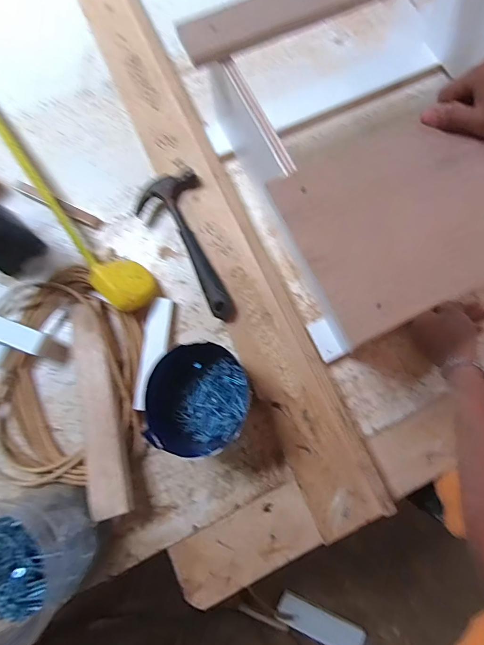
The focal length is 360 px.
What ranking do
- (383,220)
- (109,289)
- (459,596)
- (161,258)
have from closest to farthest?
(383,220), (109,289), (161,258), (459,596)

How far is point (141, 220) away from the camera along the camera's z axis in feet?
1.98

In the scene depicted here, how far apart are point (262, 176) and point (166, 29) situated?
1.284ft

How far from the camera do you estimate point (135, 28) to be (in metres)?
0.65

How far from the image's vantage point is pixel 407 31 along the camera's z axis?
63.8 cm

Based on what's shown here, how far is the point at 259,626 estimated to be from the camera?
1.18 meters

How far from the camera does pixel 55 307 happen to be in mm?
572

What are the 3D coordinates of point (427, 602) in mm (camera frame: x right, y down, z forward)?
(599, 893, 1157)

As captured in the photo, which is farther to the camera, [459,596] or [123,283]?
[459,596]

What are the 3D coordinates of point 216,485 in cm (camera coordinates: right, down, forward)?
(-3.4, 22.5, 52.4)

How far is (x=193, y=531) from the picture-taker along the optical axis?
1.683 ft

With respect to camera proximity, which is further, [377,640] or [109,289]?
[377,640]

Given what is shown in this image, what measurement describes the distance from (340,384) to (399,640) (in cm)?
112.4

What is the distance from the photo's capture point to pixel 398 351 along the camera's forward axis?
1.740 feet

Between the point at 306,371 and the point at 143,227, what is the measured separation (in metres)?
0.35

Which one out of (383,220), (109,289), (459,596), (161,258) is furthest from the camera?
(459,596)

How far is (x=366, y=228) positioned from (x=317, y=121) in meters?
0.36

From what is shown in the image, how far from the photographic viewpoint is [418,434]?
1.687 ft

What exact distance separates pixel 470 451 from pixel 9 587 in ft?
1.77

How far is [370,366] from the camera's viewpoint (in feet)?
1.75

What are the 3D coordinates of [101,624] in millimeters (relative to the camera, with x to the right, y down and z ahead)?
(-403, 874, 1147)

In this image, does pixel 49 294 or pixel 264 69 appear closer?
pixel 49 294

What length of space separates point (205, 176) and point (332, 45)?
1.247ft
